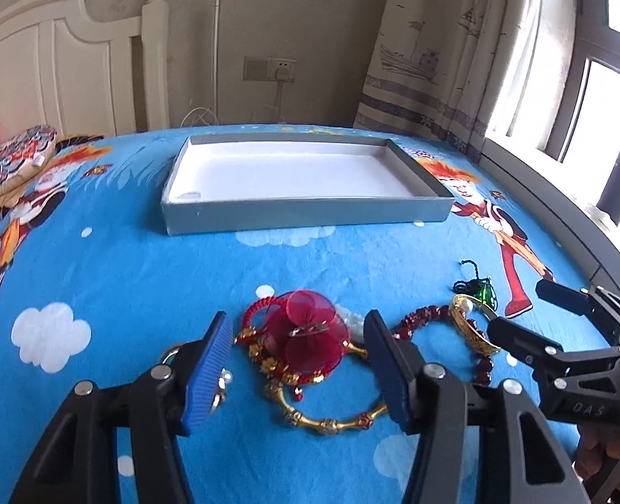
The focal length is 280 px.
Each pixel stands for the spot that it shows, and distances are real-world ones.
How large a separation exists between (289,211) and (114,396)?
0.644 ft

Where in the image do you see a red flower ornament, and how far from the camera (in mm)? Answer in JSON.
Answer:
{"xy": [306, 333], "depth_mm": 141}

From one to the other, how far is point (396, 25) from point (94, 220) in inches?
31.76

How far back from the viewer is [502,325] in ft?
0.454

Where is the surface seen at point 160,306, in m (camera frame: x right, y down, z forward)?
(-0.103, 0.038, 0.172)

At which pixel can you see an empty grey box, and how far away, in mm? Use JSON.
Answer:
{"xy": [299, 176], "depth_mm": 325}

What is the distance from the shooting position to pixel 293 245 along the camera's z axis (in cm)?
23.6

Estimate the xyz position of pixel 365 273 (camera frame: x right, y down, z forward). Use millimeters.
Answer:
(44, 17, 222)

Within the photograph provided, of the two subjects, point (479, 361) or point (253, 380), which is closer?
point (253, 380)

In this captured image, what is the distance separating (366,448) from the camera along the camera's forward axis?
12.3 centimetres

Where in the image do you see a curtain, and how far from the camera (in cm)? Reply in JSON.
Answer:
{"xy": [445, 39], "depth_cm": 51.6}

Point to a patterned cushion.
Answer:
(10, 167)

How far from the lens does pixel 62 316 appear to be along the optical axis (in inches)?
5.69

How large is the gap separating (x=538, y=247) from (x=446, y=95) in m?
0.458

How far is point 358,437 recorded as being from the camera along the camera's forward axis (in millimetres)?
128

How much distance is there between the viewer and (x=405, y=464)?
0.116 metres

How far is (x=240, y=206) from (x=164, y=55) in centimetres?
83.2

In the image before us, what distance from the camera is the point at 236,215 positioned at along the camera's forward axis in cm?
22.6

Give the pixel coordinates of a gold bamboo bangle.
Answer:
(329, 422)

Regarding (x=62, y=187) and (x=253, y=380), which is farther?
(x=62, y=187)

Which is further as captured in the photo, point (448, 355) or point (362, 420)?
point (448, 355)

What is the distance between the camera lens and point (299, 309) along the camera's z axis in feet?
0.491

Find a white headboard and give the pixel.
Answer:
[49, 80]
